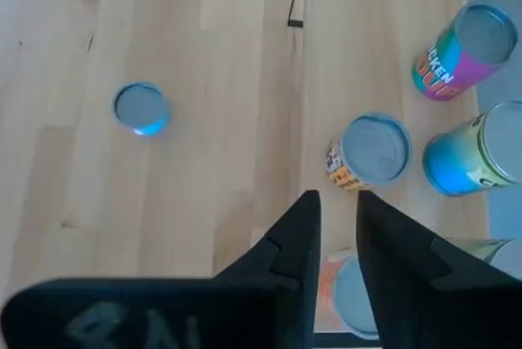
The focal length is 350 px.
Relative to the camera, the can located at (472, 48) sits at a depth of 30.5 cm.
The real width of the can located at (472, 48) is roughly 5.7 cm.
